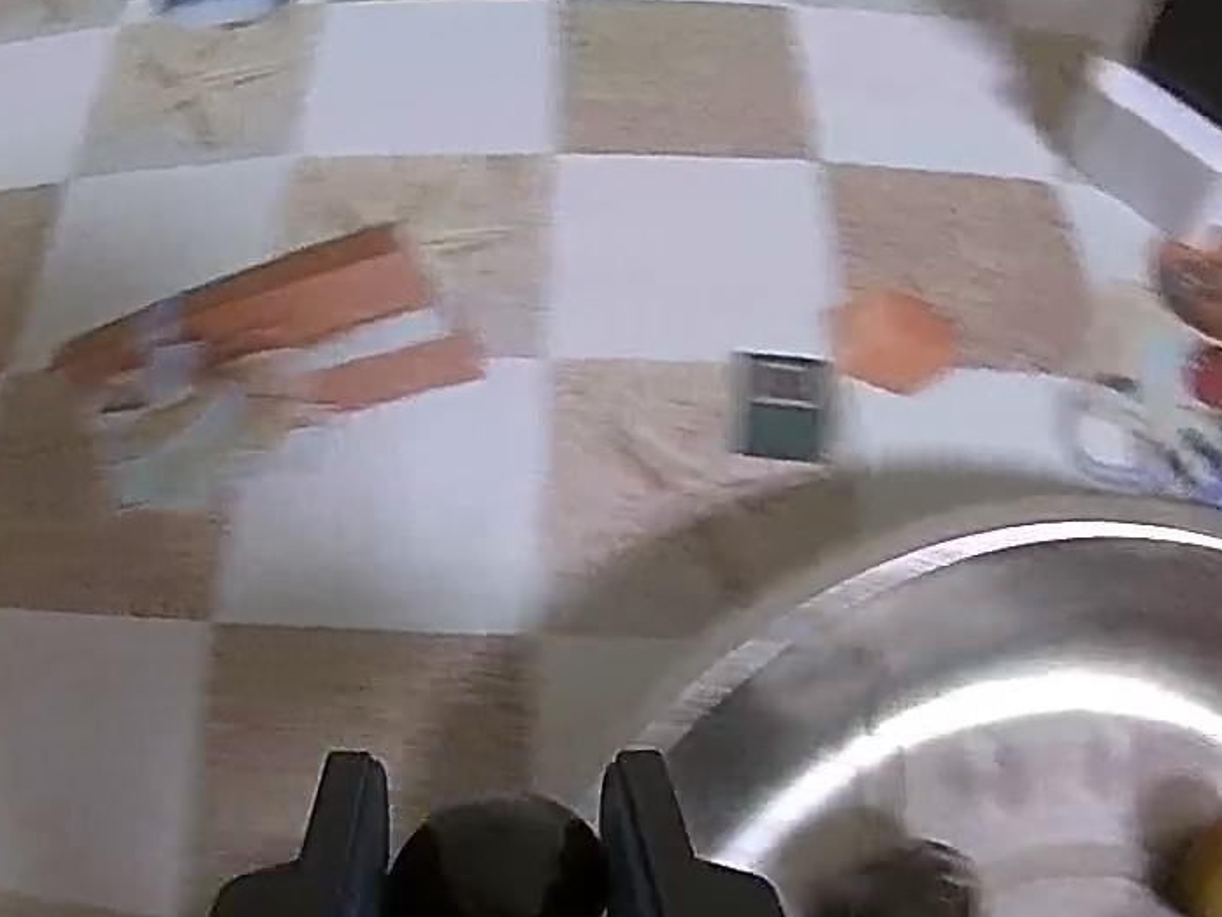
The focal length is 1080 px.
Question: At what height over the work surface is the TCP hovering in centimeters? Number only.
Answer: 7.0

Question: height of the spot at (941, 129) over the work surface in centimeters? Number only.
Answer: 0.0

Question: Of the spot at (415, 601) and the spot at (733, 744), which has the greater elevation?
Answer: spot at (733, 744)

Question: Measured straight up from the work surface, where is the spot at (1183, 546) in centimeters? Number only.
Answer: 3.2

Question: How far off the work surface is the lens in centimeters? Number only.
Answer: 20.3

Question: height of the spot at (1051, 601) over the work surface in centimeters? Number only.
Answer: 2.1

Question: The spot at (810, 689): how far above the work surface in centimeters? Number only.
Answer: 2.0

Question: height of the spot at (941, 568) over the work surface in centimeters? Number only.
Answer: 3.1

